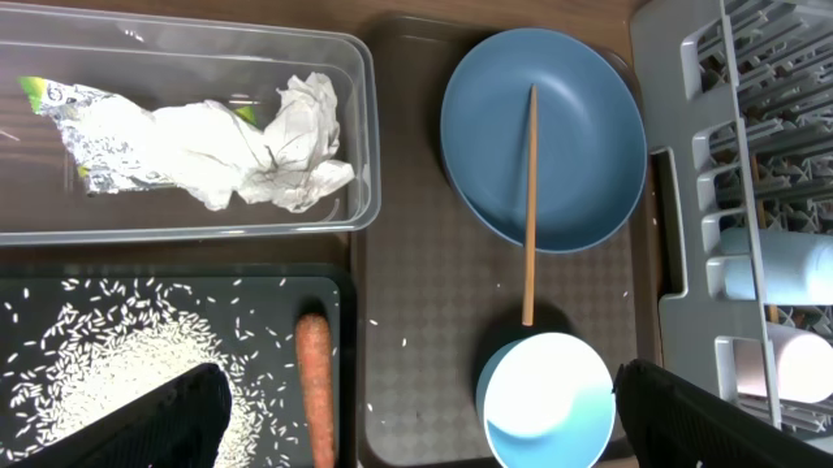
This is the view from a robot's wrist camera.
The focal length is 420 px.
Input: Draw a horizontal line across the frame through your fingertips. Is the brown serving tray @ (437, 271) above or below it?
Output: above
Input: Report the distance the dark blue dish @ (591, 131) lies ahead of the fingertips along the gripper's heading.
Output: 35.9 cm
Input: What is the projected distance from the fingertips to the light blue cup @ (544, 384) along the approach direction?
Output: 22.0 cm
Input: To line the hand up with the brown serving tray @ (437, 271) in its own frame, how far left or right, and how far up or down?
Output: 1.7 cm to the right / 12.5 cm down
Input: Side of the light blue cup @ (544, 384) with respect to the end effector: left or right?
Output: right
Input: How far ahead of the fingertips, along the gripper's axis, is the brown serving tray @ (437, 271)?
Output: 25.8 cm
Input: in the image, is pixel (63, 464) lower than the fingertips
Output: yes
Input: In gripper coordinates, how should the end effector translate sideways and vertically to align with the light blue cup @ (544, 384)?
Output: 11.7 cm to the right / 22.4 cm down
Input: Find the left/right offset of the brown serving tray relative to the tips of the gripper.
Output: 1.7 cm to the right
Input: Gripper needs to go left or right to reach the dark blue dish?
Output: right
